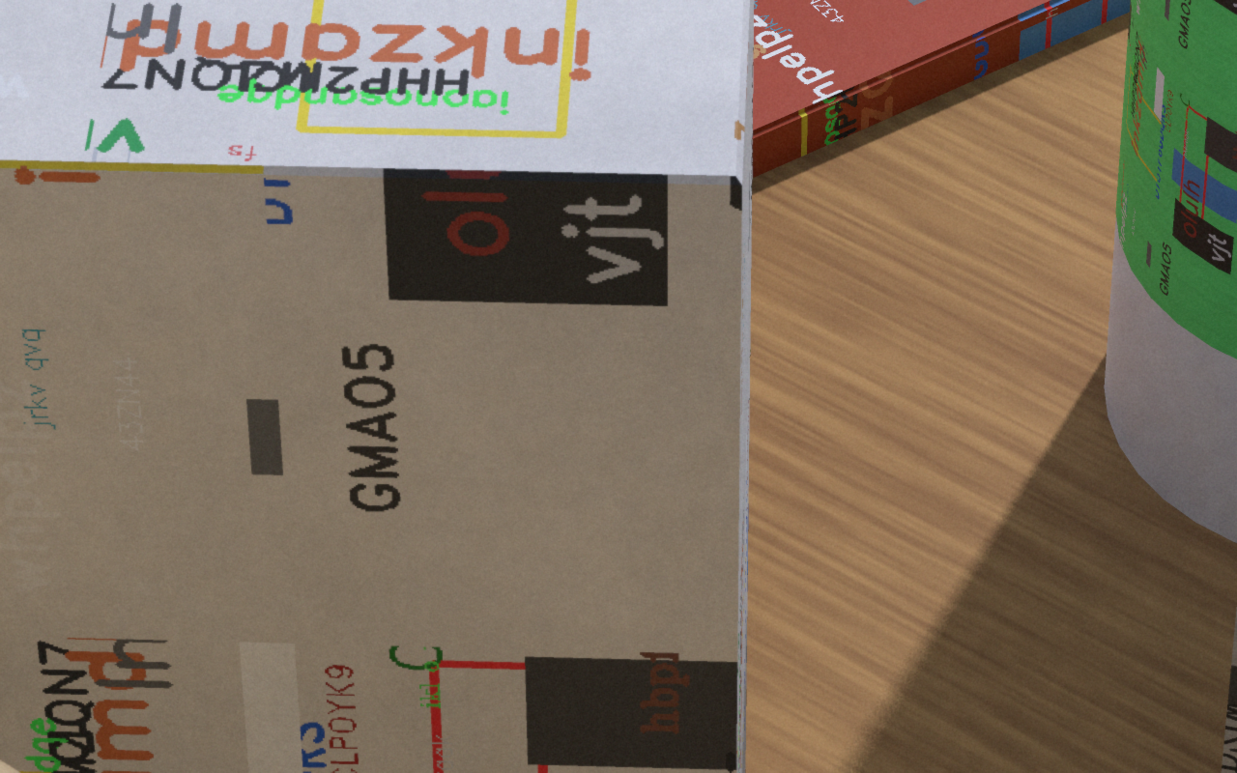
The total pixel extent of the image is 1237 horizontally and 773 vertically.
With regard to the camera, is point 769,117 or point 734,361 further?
point 769,117

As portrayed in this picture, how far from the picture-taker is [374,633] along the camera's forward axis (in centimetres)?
70.4

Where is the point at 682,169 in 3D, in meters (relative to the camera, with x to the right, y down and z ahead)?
(0.008, -0.026, 0.652)

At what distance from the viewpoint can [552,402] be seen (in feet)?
2.217

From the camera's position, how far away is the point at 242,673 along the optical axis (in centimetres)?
71.0

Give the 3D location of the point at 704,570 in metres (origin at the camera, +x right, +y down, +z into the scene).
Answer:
(0.011, 0.023, 0.694)

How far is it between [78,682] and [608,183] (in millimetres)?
111

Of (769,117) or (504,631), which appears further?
(769,117)

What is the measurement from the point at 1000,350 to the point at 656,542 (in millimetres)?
280

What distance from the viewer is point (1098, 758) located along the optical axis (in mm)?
887

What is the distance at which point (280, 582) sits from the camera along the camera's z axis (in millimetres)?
698

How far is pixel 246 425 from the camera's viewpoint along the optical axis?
0.680 m

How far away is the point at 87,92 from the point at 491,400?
6.3 centimetres

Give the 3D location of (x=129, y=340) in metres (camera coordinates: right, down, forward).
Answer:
(-0.060, -0.006, 0.672)

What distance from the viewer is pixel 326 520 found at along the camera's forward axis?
2.266ft

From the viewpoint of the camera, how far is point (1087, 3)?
1026 mm

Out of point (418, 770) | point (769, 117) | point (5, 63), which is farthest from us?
point (769, 117)

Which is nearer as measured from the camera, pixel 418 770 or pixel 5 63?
pixel 5 63

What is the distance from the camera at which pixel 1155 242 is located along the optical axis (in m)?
0.903

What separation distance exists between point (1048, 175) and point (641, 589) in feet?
1.044

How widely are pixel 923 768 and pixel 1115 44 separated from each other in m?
0.195

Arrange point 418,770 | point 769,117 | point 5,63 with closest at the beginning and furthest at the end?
1. point 5,63
2. point 418,770
3. point 769,117

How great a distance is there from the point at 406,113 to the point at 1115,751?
0.268 meters
